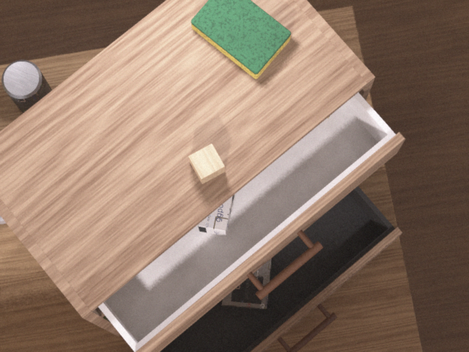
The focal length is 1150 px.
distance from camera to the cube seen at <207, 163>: 1.39 m.
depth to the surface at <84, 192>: 1.42 m.
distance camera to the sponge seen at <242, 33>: 1.43 m.
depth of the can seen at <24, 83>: 1.86 m.
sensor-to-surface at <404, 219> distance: 2.65 m.
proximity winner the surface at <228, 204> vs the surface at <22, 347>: The surface at <228, 204>.
